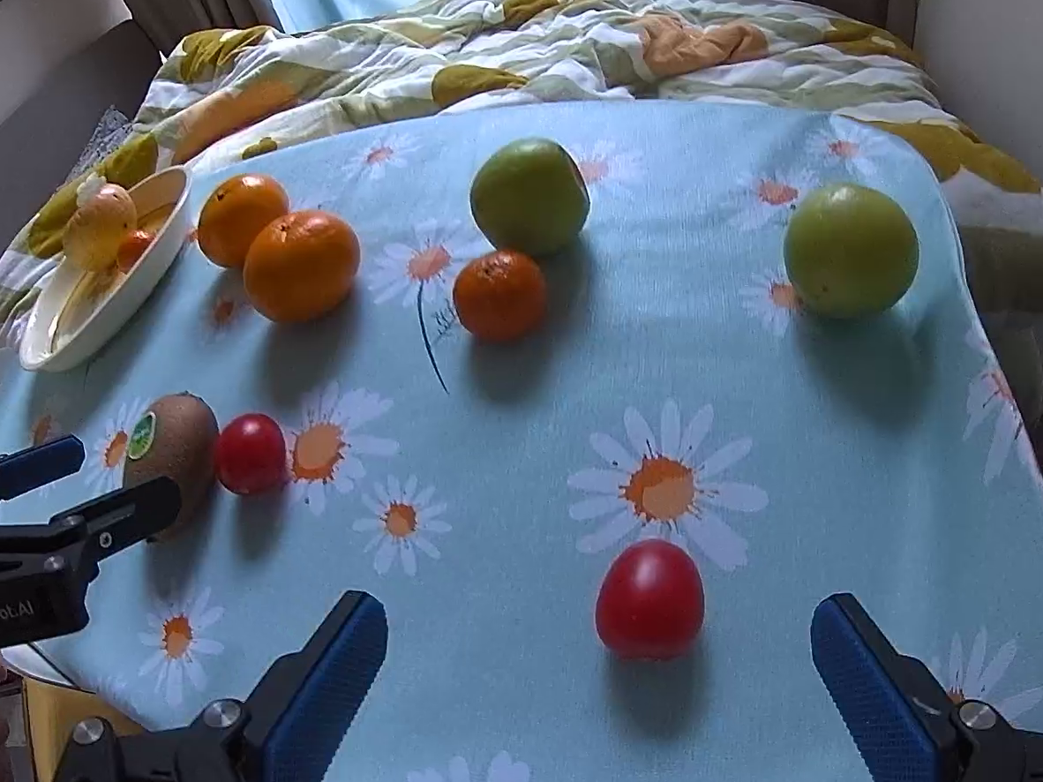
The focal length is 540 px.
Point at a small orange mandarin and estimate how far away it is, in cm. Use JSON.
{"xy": [497, 296], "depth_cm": 18.9}
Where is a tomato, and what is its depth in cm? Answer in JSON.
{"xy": [649, 614], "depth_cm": 13.6}
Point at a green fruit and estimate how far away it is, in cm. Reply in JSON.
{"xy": [527, 192], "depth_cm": 19.3}
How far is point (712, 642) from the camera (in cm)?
15.2
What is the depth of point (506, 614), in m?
0.163
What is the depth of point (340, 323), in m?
0.228
